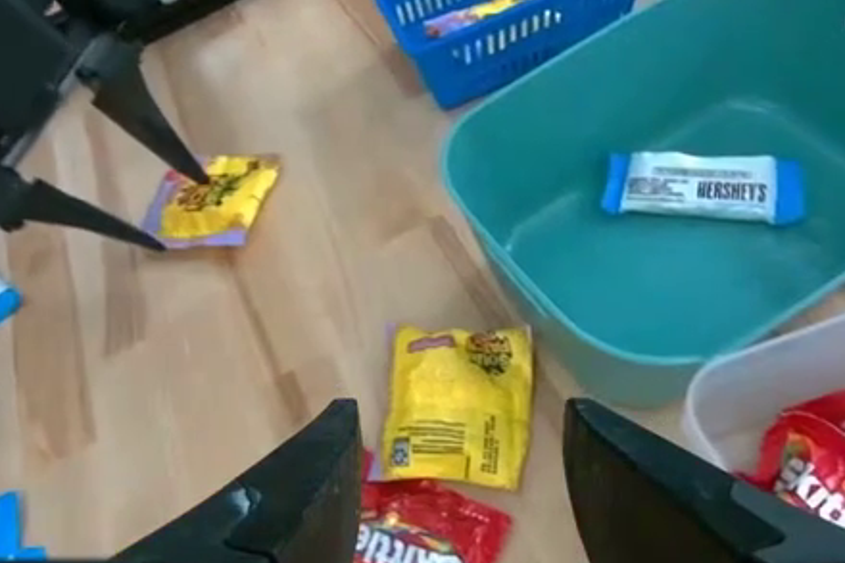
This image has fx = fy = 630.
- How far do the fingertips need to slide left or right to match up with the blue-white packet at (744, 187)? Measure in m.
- Around 0.143 meters to the right.
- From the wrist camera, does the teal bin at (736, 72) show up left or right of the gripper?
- It's right for the teal bin at (736, 72).
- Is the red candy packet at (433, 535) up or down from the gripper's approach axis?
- Move the gripper down.
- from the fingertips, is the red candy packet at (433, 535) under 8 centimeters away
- no
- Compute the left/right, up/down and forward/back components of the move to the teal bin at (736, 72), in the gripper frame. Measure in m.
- It's 0.153 meters to the right, 0.066 meters up and 0.250 meters forward in the gripper's frame.
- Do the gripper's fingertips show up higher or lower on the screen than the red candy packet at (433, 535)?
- In the photo, the gripper's fingertips appear higher than the red candy packet at (433, 535).
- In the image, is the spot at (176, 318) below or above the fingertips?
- The spot at (176, 318) appears above the fingertips in the image.
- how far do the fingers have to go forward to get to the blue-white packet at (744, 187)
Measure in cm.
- 20.3 centimeters from the fingertips.
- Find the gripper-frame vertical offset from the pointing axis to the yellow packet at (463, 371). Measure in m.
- Shift 0.061 meters down.
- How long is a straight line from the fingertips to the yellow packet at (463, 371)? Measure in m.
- It measures 0.171 meters.
